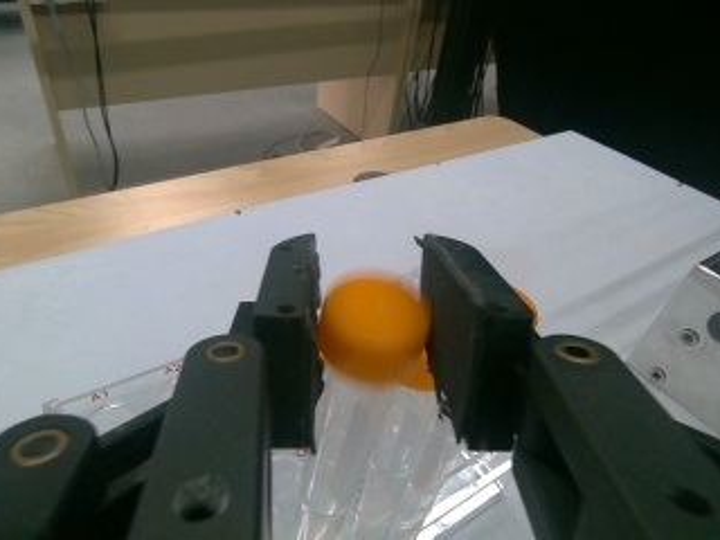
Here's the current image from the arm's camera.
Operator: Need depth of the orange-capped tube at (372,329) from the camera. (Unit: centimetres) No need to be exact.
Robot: 10cm
